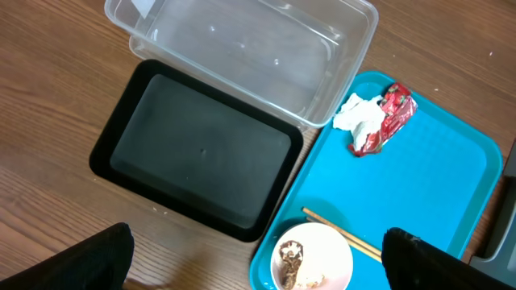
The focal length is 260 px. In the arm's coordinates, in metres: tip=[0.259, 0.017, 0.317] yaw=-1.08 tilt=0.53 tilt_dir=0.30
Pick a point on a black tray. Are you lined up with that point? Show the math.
Black tray: at (201, 153)
Going straight down, the gripper lands at: (235, 180)
Offset right in the image ≈ -0.053 m
Offset up in the image ≈ 0.042 m
Image right, in the arm's axes = (cos(yaw), sin(yaw)) = (cos(-1.08), sin(-1.08)) = (0.471, -0.882)
Image up, in the arm's axes = (-sin(yaw), cos(yaw)) = (0.882, 0.471)
Move = offset right × image right + offset up × image up = -0.053 × (0.471, -0.882) + 0.042 × (0.882, 0.471) = (0.012, 0.067) m
Target = tip + move = (0.259, 0.017) + (0.012, 0.067) = (0.271, 0.084) m
Distance to move = √(0.012² + 0.067²) = 0.068 m
Lined up (within 0.02 m)? 0.068 ≥ 0.02, so no
